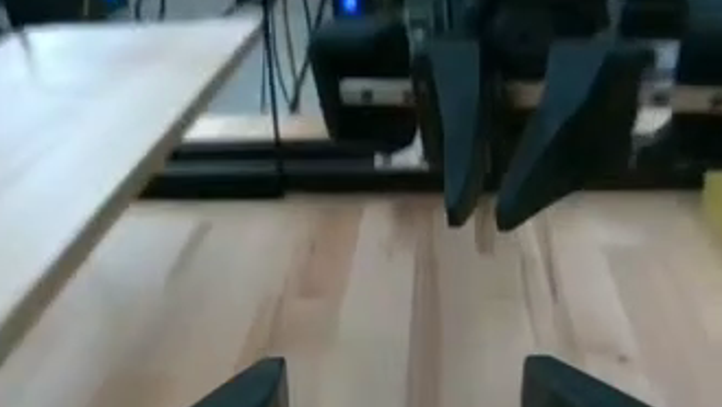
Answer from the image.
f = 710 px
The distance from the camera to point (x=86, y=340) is 44 cm.
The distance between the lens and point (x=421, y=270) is 49 cm.
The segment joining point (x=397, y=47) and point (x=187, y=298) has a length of 25 cm.
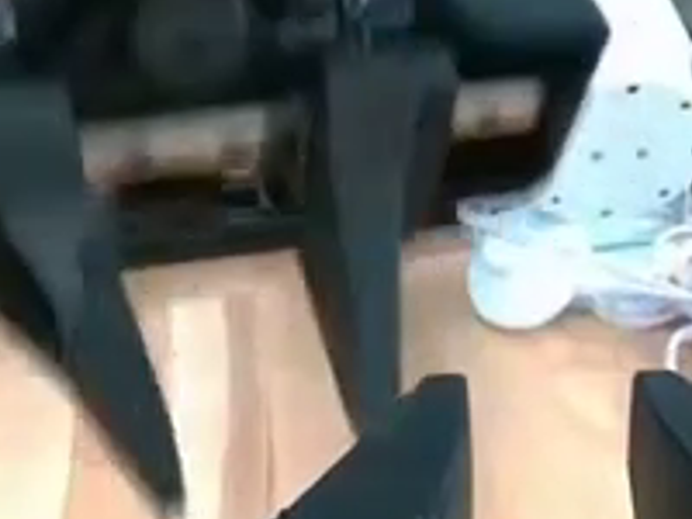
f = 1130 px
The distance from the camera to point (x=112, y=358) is 20 cm.
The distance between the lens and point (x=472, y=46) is 24 cm.
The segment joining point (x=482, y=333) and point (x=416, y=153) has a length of 34 cm.
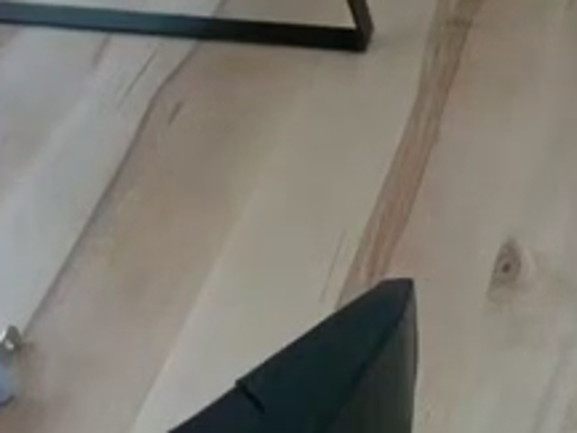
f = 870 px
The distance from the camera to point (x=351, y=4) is 31 cm.
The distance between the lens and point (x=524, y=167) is 28 cm.
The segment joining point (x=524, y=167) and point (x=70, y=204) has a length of 16 cm.
